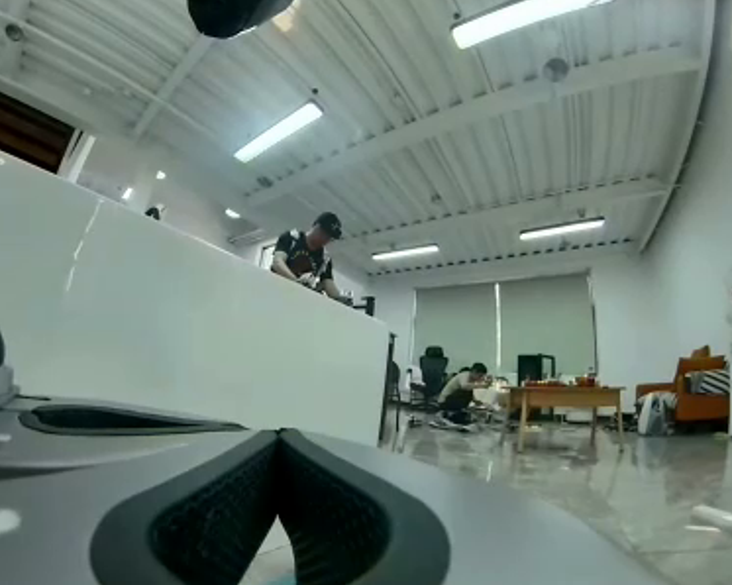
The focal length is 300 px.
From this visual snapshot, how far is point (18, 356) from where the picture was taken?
0.186m

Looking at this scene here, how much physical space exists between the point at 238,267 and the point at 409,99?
3.021 m

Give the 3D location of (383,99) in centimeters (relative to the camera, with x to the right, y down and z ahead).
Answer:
(26.1, -191.6, 275.4)

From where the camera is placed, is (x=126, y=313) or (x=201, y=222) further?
(x=201, y=222)

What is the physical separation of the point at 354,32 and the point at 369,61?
0.317 meters

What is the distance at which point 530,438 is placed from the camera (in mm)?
2449

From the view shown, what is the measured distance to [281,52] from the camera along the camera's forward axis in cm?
221.6

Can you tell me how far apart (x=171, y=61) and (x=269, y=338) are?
3.348 metres

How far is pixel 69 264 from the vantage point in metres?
0.247

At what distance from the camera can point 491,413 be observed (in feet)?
12.693

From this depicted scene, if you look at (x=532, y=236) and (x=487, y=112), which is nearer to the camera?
(x=487, y=112)

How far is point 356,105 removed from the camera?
2828 millimetres

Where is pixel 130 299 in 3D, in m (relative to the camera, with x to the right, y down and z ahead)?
(-0.309, 0.009, 0.315)

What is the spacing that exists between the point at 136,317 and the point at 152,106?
3705mm

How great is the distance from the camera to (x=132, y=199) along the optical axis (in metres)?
2.967

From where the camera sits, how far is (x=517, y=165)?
3.493 m

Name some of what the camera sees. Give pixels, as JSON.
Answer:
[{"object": "polished stone floor", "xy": [676, 487]}]

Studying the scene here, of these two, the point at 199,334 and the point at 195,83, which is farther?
the point at 195,83
